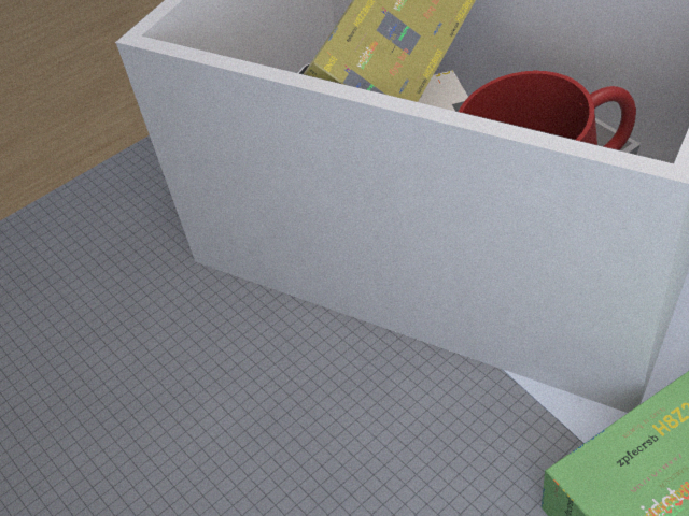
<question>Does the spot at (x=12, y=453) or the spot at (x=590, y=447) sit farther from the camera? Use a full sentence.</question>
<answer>Between the spot at (x=590, y=447) and the spot at (x=12, y=453), the one that lies farther from the camera is the spot at (x=12, y=453).</answer>
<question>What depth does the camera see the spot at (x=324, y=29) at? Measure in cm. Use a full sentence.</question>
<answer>The spot at (x=324, y=29) is at a depth of 80.6 cm.</answer>
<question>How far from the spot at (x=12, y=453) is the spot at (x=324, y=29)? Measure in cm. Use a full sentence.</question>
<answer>The real-world distance between the spot at (x=324, y=29) and the spot at (x=12, y=453) is approximately 44.8 cm.</answer>
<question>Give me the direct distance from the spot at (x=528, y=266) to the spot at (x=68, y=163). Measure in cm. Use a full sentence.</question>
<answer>The 3D distance between the spot at (x=528, y=266) and the spot at (x=68, y=163) comes to 165.0 cm.</answer>
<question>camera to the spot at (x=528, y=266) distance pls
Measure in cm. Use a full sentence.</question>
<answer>The distance between the camera and the spot at (x=528, y=266) comes out to 54.4 cm.</answer>
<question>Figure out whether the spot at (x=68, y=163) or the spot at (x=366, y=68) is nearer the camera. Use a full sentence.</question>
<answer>When the spot at (x=366, y=68) and the spot at (x=68, y=163) are compared by distance to the camera, the closer is the spot at (x=366, y=68).</answer>
